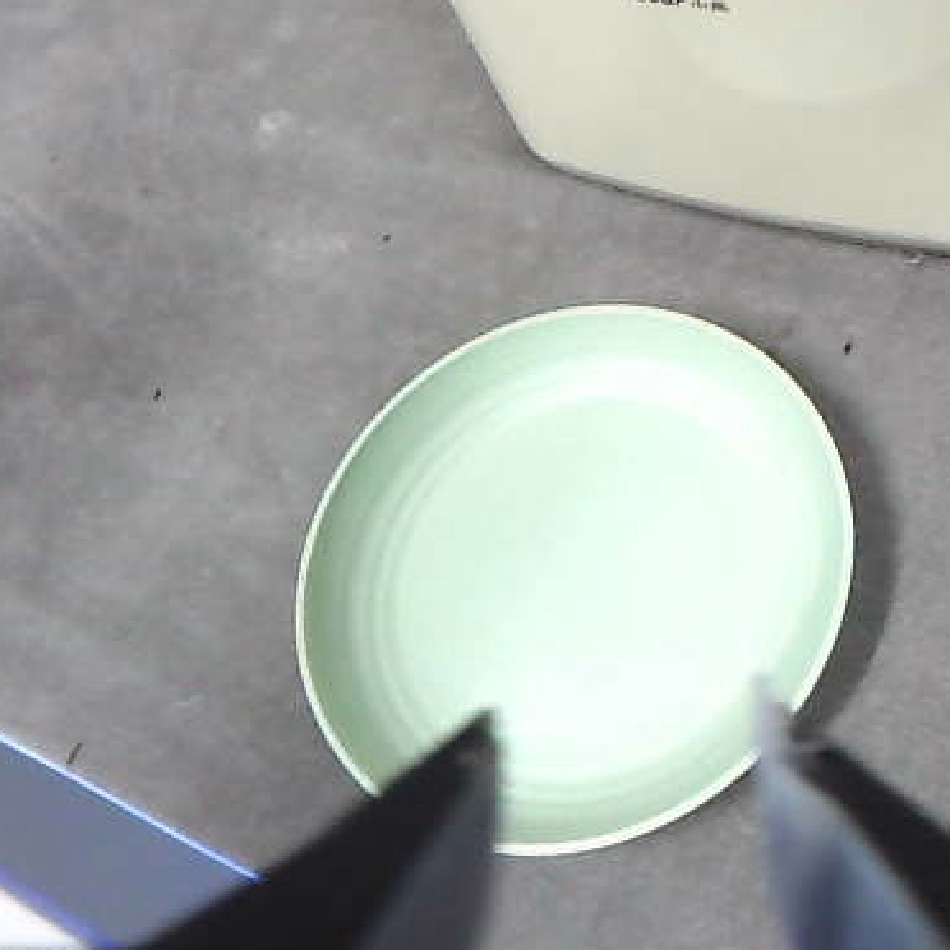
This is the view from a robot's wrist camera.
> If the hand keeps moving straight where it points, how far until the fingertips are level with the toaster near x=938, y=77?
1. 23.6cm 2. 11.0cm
1
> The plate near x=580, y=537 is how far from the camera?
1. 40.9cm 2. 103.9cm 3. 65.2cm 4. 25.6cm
1
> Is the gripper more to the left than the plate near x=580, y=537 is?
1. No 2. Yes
1
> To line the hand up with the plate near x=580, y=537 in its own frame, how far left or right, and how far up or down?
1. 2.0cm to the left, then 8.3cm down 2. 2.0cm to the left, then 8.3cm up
1
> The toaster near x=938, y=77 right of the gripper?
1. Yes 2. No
1
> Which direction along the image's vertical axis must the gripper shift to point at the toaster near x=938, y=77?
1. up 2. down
1
